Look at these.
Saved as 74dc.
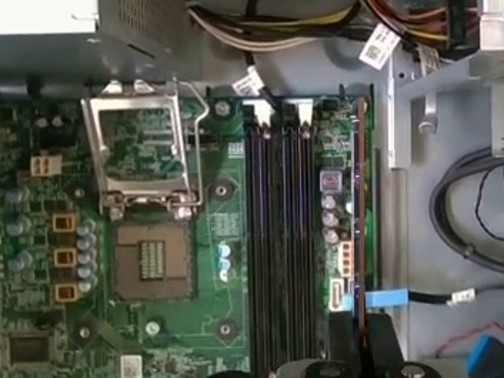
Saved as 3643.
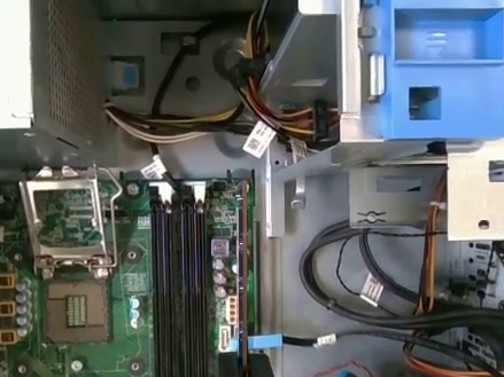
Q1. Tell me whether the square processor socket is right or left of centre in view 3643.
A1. Left

